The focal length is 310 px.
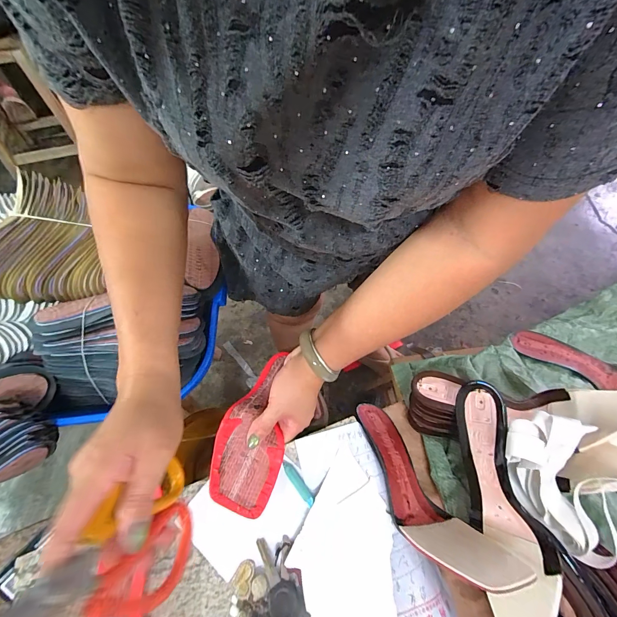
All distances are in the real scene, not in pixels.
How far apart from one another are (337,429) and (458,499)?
0.587 ft

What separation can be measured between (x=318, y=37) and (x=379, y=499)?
1.351ft

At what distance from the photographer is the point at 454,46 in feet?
0.44

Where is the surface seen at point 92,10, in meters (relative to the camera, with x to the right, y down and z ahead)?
(-0.115, -0.159, 0.166)

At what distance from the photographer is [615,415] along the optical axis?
0.33m

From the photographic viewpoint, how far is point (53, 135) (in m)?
1.80

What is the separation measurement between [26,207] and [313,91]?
584 mm

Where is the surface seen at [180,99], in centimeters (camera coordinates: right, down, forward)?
(-7.5, -12.2, 18.1)

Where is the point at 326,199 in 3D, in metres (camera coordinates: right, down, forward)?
(0.014, -0.083, 0.237)

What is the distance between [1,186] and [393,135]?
2.26 metres

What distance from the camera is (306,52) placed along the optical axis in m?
0.14

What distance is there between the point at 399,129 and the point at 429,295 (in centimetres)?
16.4

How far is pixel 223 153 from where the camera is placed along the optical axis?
201 millimetres

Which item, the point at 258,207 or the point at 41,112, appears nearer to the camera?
the point at 258,207

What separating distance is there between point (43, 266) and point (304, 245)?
0.45m

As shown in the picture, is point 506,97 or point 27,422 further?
point 27,422

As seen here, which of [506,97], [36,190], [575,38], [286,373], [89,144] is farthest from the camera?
[36,190]

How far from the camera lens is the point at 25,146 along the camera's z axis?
1.77m

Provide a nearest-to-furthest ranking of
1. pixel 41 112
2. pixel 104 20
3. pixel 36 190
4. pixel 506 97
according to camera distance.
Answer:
pixel 506 97
pixel 104 20
pixel 36 190
pixel 41 112

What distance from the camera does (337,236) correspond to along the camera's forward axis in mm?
326

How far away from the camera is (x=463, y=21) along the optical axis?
127 millimetres

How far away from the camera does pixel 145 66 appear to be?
17.0cm

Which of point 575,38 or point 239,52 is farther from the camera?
point 239,52
